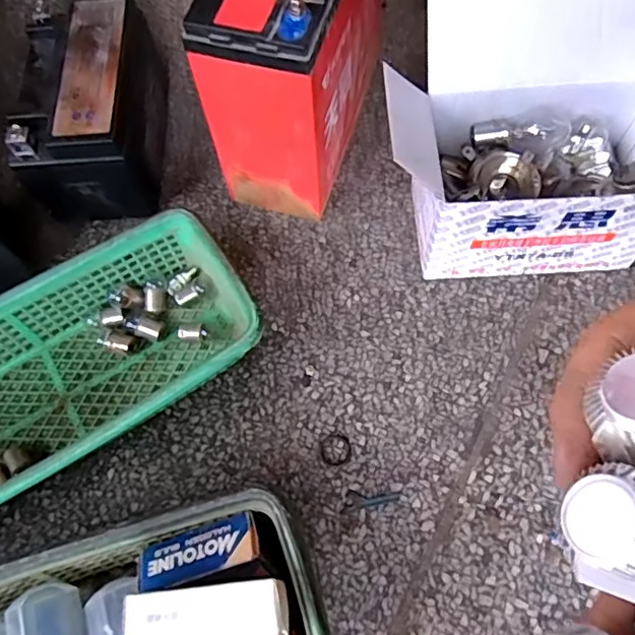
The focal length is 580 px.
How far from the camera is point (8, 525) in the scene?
386mm

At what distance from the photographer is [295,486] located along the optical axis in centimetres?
38.7

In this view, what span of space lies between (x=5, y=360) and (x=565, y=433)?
395 millimetres

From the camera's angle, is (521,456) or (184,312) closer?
(521,456)

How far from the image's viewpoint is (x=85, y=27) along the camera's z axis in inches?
16.85

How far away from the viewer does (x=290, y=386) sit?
415 millimetres

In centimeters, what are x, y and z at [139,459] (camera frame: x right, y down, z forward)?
(-12.3, 9.8, 39.9)

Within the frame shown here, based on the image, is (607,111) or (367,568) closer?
(367,568)

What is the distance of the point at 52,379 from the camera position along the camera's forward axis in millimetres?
422

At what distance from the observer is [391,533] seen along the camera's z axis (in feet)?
1.225

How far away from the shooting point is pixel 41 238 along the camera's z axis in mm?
468

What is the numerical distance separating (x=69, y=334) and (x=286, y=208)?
0.193 m

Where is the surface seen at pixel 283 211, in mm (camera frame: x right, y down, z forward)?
(-27, -86, 470)

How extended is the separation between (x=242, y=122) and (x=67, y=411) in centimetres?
23.7

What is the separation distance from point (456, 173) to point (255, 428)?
24.0cm

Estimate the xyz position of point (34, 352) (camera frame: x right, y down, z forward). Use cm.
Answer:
(-21.1, 2.6, 42.9)

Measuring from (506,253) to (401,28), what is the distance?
0.877ft

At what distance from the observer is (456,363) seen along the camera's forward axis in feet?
1.368

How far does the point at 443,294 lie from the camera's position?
1.440 ft

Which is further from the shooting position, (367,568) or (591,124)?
(591,124)

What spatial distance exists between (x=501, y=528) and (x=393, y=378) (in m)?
0.119
